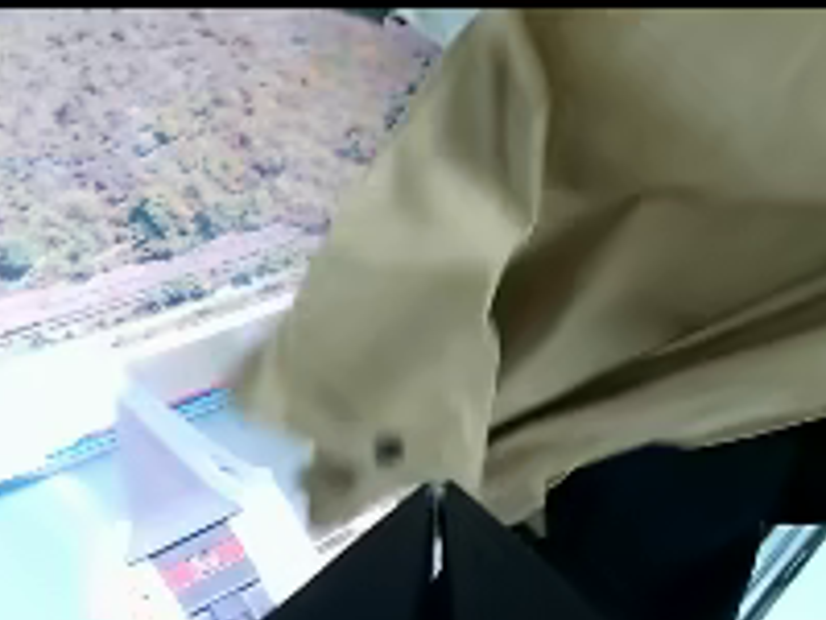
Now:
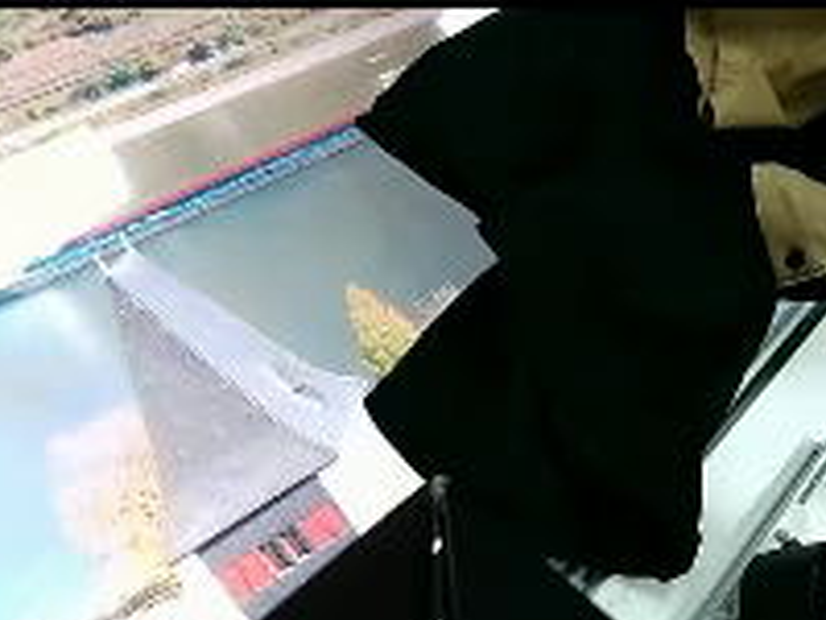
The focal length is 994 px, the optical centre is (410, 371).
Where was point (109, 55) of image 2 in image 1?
[168, 278]
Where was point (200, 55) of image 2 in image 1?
[241, 281]
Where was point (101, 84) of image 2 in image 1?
[160, 301]
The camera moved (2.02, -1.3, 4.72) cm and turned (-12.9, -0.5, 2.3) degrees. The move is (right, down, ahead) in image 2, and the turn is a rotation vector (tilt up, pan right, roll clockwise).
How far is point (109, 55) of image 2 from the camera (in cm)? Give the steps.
In image 1: (168, 278)
Lens distortion: small
With the camera's turn undone = (168, 278) rotated by (12.9, 0.5, -2.3) degrees = (158, 54)
Shift in x = 158 - 109 = 49 px
Pixels from centre = 158 - 410 = -252 px
Depth = (focal length · move right - pixels from centre · move ahead) / shift = (994 · 2.02 - (-252) · 4.72) / 49 = (2007.88 - (-1189.44)) / 49 = 3197.32 / 49 = 65.3 cm
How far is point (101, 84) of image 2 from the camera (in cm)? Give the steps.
In image 1: (160, 301)
Lens distortion: small
With the camera's turn undone = (160, 301) rotated by (12.9, 0.5, -2.3) degrees = (152, 80)
Shift in x = 152 - 101 = 51 px
Pixels from centre = 152 - 410 = -258 px
Depth = (focal length · move right - pixels from centre · move ahead) / shift = (994 · 2.02 - (-258) · 4.72) / 51 = (2007.88 - (-1217.76)) / 51 = 3225.64 / 51 = 63.2 cm
